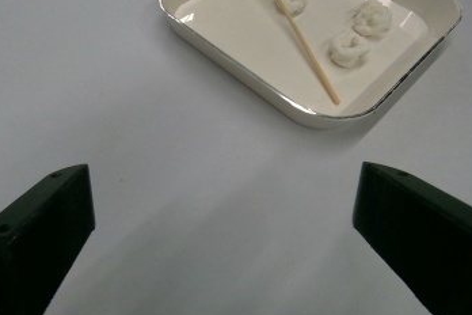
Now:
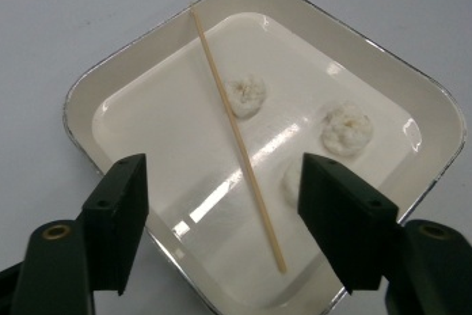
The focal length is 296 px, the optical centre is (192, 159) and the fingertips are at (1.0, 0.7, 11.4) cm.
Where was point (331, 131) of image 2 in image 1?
[361, 17]
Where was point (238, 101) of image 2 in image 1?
out of view
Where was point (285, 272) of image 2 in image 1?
[338, 102]
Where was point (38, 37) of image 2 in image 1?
out of view
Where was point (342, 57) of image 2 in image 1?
out of view
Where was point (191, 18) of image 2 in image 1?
out of view
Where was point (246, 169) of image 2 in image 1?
[301, 43]
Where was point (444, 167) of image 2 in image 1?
[449, 29]
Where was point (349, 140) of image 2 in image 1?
[376, 21]
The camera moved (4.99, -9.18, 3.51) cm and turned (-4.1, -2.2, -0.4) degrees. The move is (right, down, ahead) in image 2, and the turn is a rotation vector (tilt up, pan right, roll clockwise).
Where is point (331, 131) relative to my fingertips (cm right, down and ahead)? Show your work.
In image 1: (361, 17)
Lens distortion: small
Without the rotation = (361, 17) rotated by (4.1, 2.2, 0.4) degrees = (385, -13)
Disparity in y = -13 - 131 = -144 px
Pixels from centre = -13 - 159 = -172 px
Depth = (focal length * move down - pixels from centre * move ahead) / disparity = (296 * (-9.18) - (-172) * 3.51) / (-144) = (-2717.28 - (-603.72)) / (-144) = -2113.56 / (-144) = 14.7 cm
Right of the camera = (x - centre x) * depth / focal length = (331 - 192) * 14.7 / 296 = 6.9 cm
Down from the camera = (y - centre y) * depth / focal length = (131 - 159) * 14.7 / 296 = -1.4 cm
From the fingertips = (right, down, depth) - fingertips = (6.9, -1.4, 14.7) - (1.0, 0.7, 11.4) = (5.9, -2.1, 3.3) cm
Between the fingers? no
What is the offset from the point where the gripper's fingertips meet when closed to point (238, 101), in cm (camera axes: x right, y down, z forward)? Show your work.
In image 1: out of view, so can't triangulate
Depth by eye: about 15.3 cm
Right of the camera = (x - centre x) * depth / focal length = (238 - 192) * 15.3 / 296 = 2.4 cm
Down from the camera = (y - centre y) * depth / focal length = (101 - 159) * 15.3 / 296 = -3.0 cm
From the fingertips = (right, down, depth) - fingertips = (2.4, -3.0, 15.3) - (1.0, 0.7, 11.4) = (1.4, -3.7, 3.9) cm
Between the fingers? no
